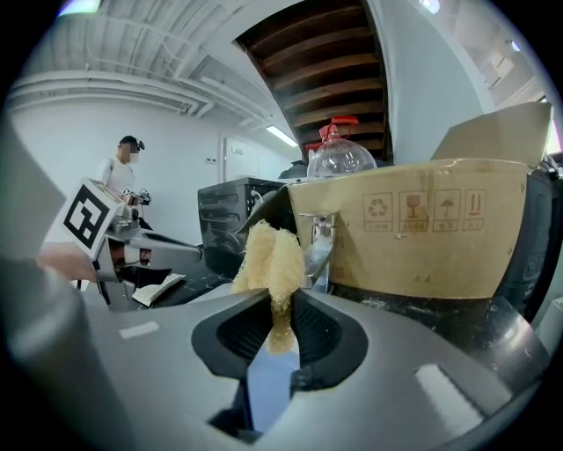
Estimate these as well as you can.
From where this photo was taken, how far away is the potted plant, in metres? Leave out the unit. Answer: Not in frame.
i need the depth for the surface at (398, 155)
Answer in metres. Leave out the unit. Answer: 1.315
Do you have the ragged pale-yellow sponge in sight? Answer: Yes.
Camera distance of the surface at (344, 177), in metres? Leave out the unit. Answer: 0.215
